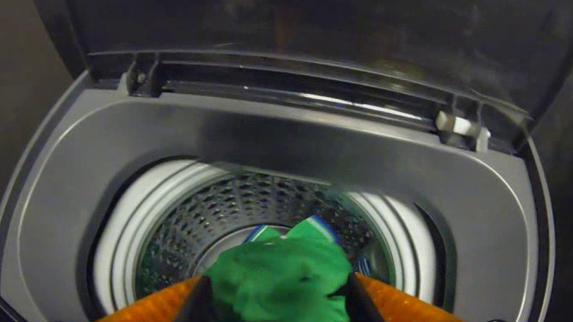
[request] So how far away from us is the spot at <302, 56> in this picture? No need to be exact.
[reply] 159 mm
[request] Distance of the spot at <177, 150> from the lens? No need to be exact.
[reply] 212 mm
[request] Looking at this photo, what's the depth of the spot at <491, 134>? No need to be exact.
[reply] 168 mm
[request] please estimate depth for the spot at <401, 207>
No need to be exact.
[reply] 220 mm
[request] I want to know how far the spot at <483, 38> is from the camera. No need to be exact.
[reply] 120 mm
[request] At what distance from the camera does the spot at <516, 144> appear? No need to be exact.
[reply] 165 mm
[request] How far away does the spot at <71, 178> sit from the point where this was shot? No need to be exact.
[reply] 166 mm
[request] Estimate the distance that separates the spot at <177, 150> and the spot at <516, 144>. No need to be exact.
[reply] 269 mm
